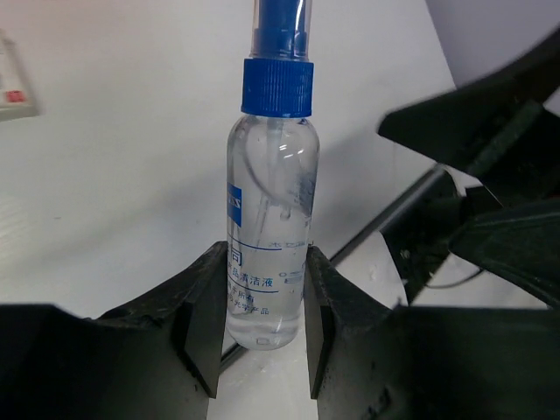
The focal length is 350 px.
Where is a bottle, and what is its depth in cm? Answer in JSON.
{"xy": [273, 143], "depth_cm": 10.7}
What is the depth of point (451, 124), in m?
0.185
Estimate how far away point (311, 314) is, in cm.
10.0
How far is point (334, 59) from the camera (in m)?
0.425
